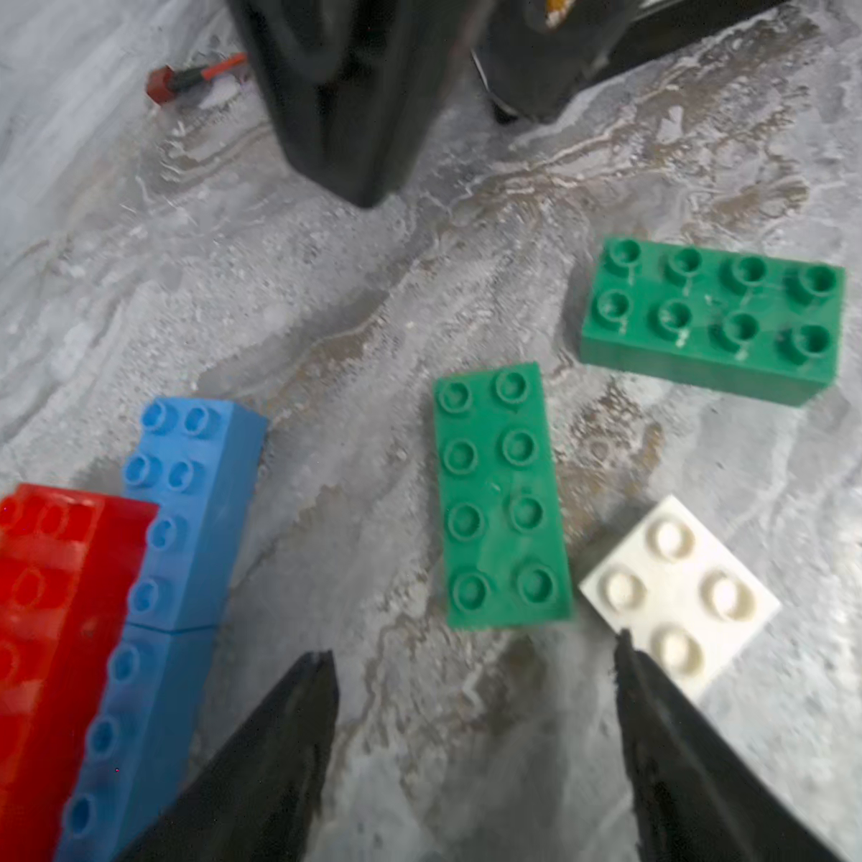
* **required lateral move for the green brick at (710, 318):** right
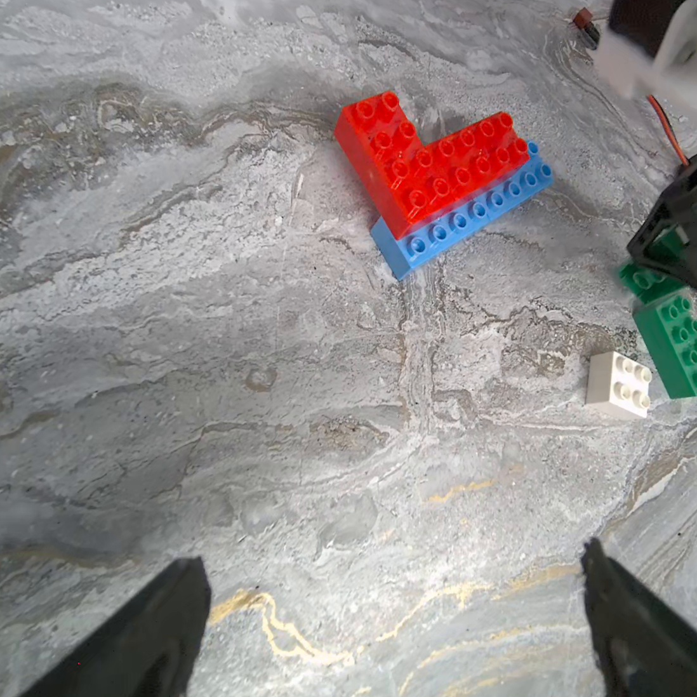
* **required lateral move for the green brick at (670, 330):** right
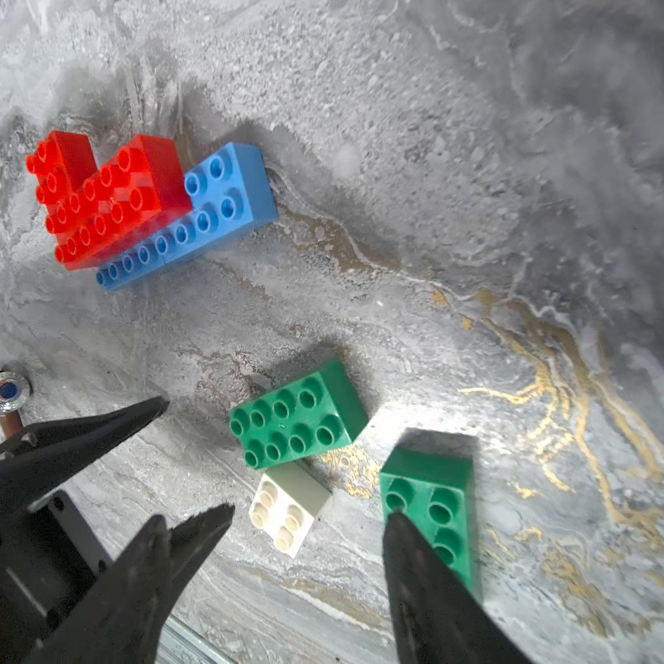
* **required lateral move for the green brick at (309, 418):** right
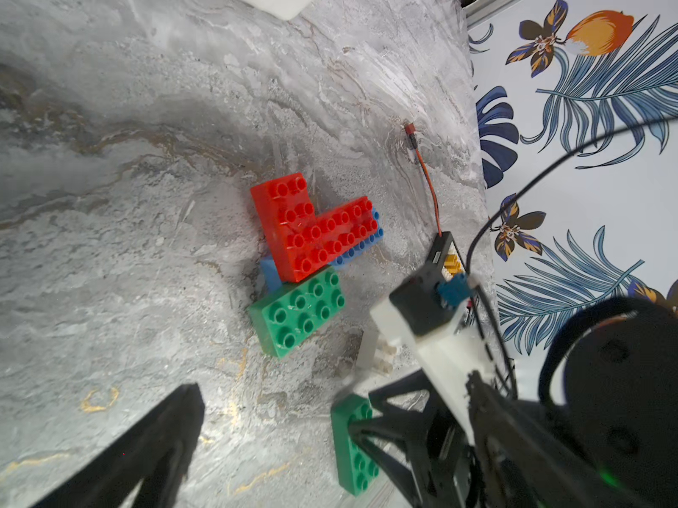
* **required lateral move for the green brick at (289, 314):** left
